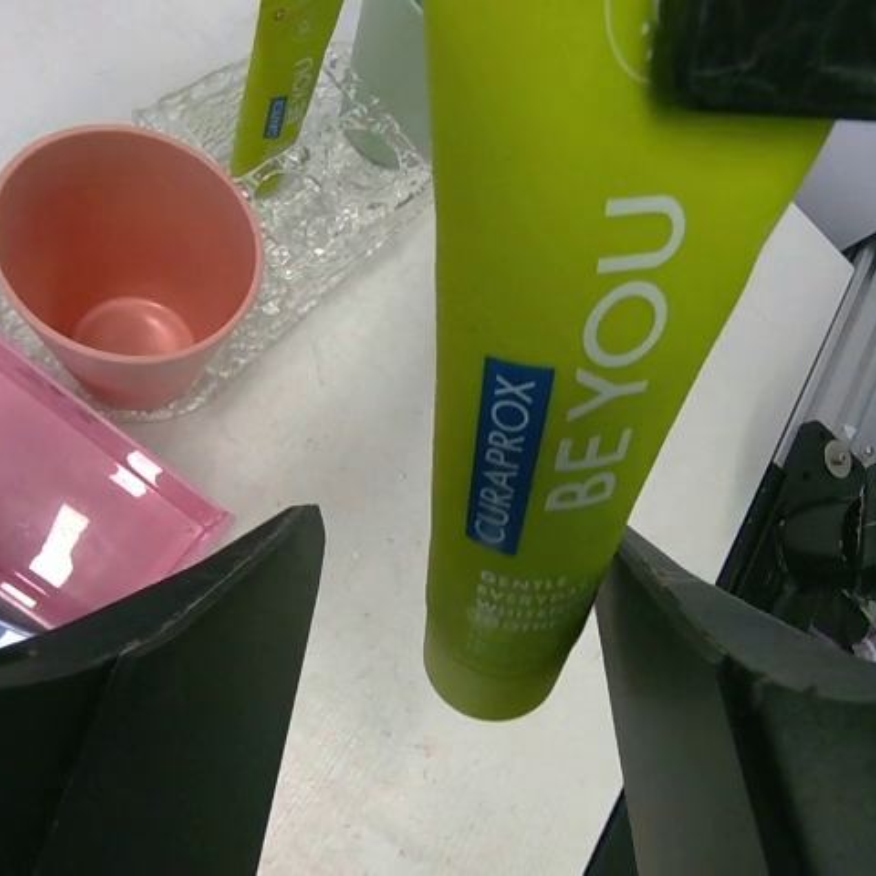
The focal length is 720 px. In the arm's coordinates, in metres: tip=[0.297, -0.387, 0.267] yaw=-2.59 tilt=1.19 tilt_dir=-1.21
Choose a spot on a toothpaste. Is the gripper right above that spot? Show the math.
Toothpaste: at (573, 365)
Going straight down, the gripper lands at: (454, 528)
Gap right in the picture ≈ -0.017 m, after correcting for the viewing angle (in raw pixels, the point is right of the landing spot)
Gap up in the picture ≈ 0.007 m
Picture right, in the arm's axes = (cos(yaw), sin(yaw)) = (cos(-2.59), sin(-2.59)) = (-0.852, -0.524)
Picture up, in the arm's axes = (-sin(yaw), cos(yaw)) = (0.524, -0.852)
Move = gap right · picture right + gap up · picture up = -0.017 · (-0.852, -0.524) + 0.007 · (0.524, -0.852) = (0.018, 0.003) m
Goal = tip + move = (0.297, -0.387) + (0.018, 0.003) = (0.315, -0.384) m
Length of the move = √(0.018² + 0.003²) = 0.018 m
Lined up (within 0.02 m)? 0.018 < 0.02, so yes
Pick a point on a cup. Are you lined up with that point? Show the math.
Cup: at (125, 256)
Going straight down, the gripper lands at: (454, 528)
Gap right in the picture ≈ -0.083 m
Gap up in the picture ≈ 0.142 m
Picture right, in the arm's axes = (cos(yaw), sin(yaw)) = (cos(-2.59), sin(-2.59)) = (-0.852, -0.524)
Picture up, in the arm's axes = (-sin(yaw), cos(yaw)) = (0.524, -0.852)
Move = gap right · picture right + gap up · picture up = -0.083 · (-0.852, -0.524) + 0.142 · (0.524, -0.852) = (0.145, -0.077) m
Goal = tip + move = (0.297, -0.387) + (0.145, -0.077) = (0.442, -0.464) m
Length of the move = √(0.145² + (-0.077)²) = 0.164 m
Lined up (within 0.02 m)? 0.164 ≥ 0.02, so no
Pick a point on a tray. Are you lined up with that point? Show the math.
Tray: at (336, 199)
Going straight down, the gripper lands at: (454, 528)
Gap right in the picture ≈ 0.019 m, after correcting for the viewing angle (in raw pixels, the point is left of the landing spot)
Gap up in the picture ≈ 0.225 m
Picture right, in the arm's axes = (cos(yaw), sin(yaw)) = (cos(-2.59), sin(-2.59)) = (-0.852, -0.524)
Picture up, in the arm's axes = (-sin(yaw), cos(yaw)) = (0.524, -0.852)
Move = gap right · picture right + gap up · picture up = 0.019 · (-0.852, -0.524) + 0.225 · (0.524, -0.852) = (0.102, -0.202) m
Goal = tip + move = (0.297, -0.387) + (0.102, -0.202) = (0.399, -0.589) m
Length of the move = √(0.102² + (-0.202)²) = 0.226 m
Lined up (within 0.02 m)? 0.226 ≥ 0.02, so no
